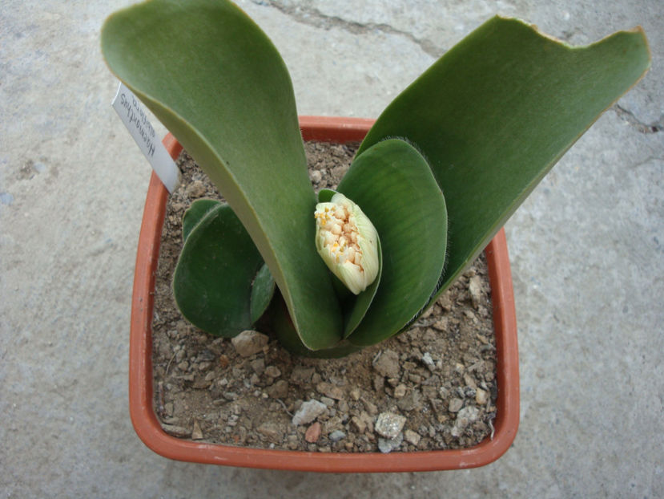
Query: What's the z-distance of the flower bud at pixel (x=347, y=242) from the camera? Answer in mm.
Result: 244mm
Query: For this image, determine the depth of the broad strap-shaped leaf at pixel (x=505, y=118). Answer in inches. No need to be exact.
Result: 10in
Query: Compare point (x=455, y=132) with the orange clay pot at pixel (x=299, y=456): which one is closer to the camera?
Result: Point (x=455, y=132)
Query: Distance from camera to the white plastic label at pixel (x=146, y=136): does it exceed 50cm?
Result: No
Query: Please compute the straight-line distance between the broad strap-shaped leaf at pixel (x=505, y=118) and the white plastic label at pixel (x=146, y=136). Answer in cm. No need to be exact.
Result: 13cm
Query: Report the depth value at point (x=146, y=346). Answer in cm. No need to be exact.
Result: 31cm
